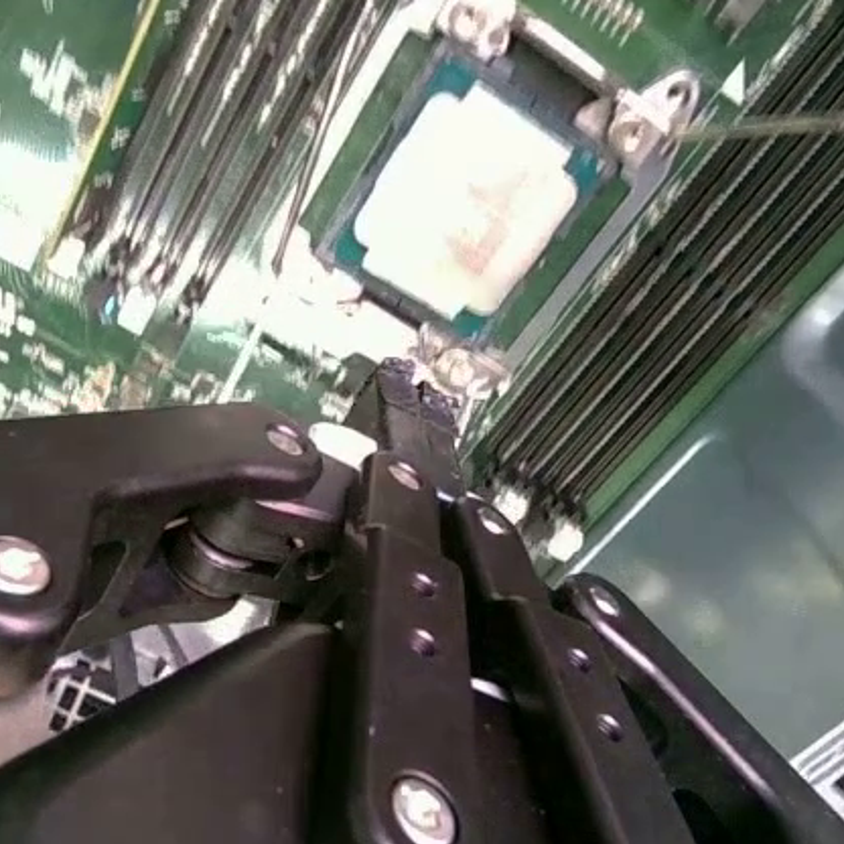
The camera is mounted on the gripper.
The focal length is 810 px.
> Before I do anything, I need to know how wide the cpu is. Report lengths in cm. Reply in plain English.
Around 4.3 cm, I'd say.
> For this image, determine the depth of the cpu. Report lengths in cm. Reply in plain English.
Looks like 19.1 cm.
